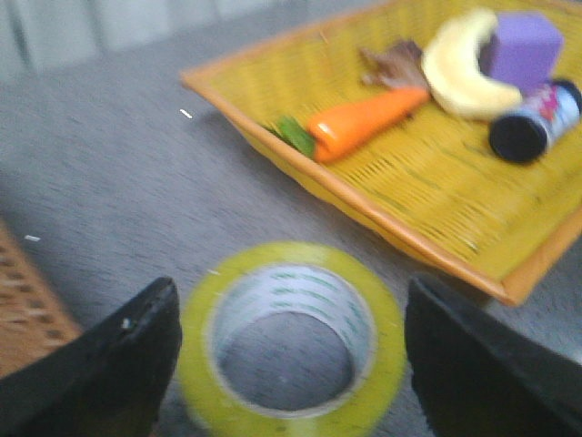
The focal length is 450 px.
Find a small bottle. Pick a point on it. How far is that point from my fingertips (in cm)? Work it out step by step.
Where the fingertips would meet: pixel (290, 327), depth ≈ 11.6 cm
Small bottle: pixel (526, 131), depth ≈ 35.7 cm
Ahead = object depth - fingertip depth = 35.7 - 11.6 = 24.1 cm
Right of the fingertips ≈ 18.6 cm
Down from the fingertips ≈ -8.7 cm
Distance = √(ahead² + right² + down²) = √(24.1² + 18.6² + (-8.7)²) = 31.7 cm
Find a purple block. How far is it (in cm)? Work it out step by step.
Pixel: (520, 56)
Opposite edges: (493, 35), (555, 63)
Size in the image = √((555 - 493)² + (63 - 35)²) = 68 px
Actual size ≈ 6.7 cm
Distance from the camera = focal length × actual size / size in the image = 450 × 6.7 / 68 = 44.3 cm
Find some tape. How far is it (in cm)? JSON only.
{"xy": [316, 281], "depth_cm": 25.0}
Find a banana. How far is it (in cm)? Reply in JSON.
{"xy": [466, 93], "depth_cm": 41.1}
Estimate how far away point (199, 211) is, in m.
0.33
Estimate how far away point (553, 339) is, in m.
0.27
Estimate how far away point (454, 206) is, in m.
0.34
